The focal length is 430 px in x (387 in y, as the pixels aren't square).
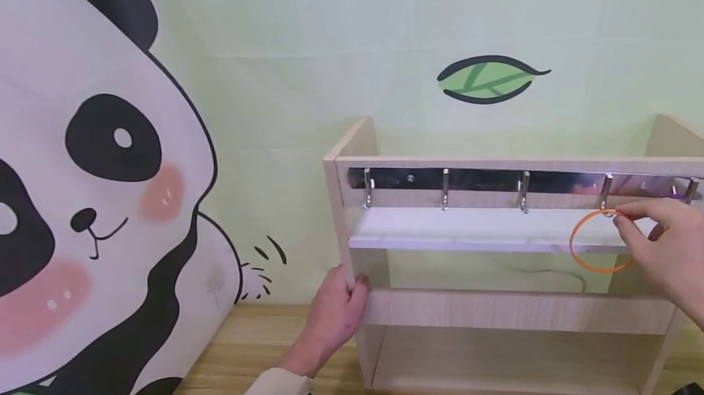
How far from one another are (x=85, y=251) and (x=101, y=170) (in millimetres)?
100

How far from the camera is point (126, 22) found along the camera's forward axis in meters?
0.571

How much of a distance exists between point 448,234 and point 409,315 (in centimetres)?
13.9

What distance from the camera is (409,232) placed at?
0.483 meters

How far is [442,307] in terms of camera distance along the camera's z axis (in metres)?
0.520

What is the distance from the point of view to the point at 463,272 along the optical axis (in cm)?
74.4

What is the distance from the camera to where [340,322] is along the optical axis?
48.9 cm

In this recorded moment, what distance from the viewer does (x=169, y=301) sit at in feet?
2.133

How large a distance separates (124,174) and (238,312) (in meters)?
0.389

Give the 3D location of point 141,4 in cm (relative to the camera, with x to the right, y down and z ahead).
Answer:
(-23.6, -24.6, 57.0)

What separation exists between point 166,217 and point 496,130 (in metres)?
0.471

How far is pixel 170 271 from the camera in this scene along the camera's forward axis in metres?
0.670

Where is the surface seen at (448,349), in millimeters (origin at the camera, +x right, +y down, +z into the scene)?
(151, 265, 642)

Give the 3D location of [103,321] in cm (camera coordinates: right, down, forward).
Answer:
(-27.0, 15.4, 52.0)

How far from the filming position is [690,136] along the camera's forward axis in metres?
0.429

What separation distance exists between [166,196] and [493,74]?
0.474 m

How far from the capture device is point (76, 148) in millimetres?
510

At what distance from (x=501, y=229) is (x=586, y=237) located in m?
0.093
